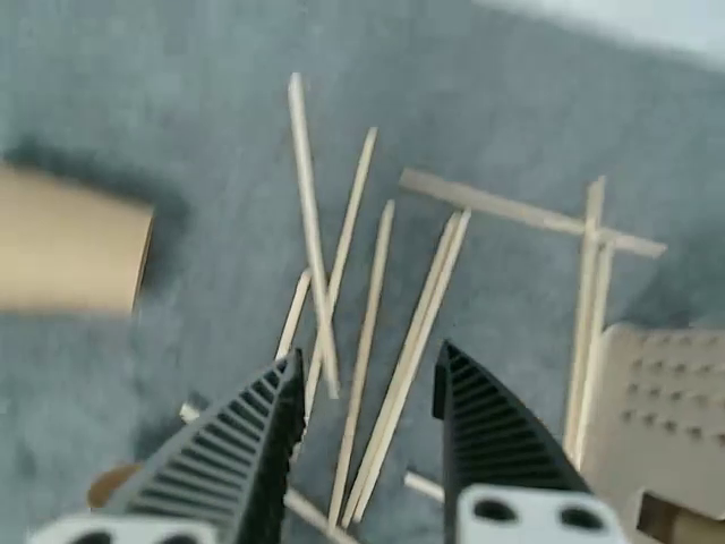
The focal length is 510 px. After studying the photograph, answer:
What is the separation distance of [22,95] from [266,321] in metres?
0.211

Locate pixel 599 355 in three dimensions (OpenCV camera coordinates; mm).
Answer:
(148, 53, 307)

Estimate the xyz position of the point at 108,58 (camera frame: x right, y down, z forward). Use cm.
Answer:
(-15.2, -12.9, 32.4)

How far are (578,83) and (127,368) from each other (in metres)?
0.322

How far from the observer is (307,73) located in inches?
12.72

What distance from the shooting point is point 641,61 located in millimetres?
321

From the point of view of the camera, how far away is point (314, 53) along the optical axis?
0.325m

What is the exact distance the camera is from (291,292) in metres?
0.308

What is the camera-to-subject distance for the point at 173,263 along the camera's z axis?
0.309 m

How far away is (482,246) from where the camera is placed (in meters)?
0.308

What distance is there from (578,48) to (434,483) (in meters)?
0.280

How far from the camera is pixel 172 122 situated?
1.044 feet

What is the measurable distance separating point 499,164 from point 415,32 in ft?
0.327

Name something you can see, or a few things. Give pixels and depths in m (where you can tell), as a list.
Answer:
- cup (68, 255)
- chopsticks (374, 295): 0.307 m

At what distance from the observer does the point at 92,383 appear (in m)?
0.301
